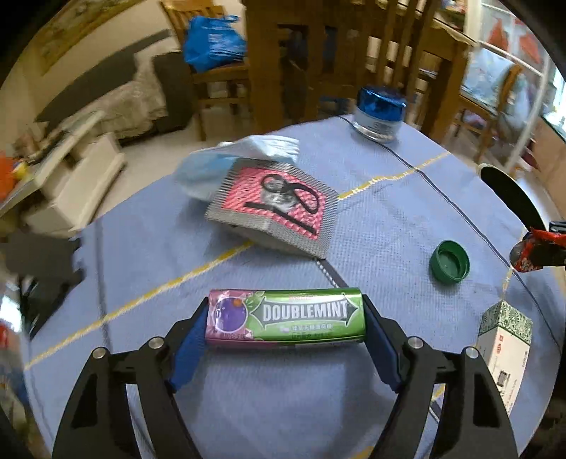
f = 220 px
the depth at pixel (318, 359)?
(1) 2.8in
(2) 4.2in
2
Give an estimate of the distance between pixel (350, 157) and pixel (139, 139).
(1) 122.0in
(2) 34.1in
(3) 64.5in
3
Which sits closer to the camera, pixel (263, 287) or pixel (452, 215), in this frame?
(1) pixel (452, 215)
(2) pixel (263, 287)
2
